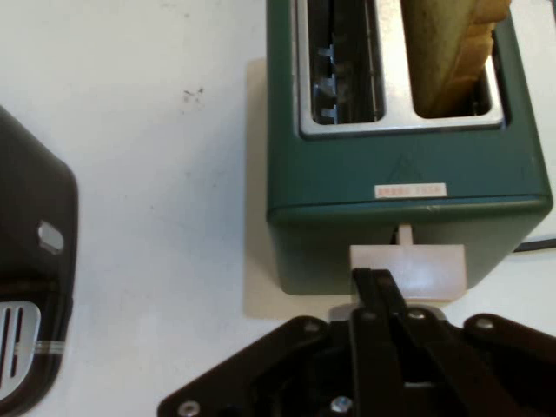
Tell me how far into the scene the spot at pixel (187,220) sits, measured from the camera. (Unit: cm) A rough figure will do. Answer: 41 cm
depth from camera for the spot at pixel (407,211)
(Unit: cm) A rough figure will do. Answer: 23 cm
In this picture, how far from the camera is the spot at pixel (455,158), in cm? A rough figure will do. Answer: 24 cm
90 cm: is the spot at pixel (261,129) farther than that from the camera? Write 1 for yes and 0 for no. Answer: 0
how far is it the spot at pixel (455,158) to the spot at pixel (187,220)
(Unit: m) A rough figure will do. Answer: 0.23 m
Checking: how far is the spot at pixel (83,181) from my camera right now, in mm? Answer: 434 mm
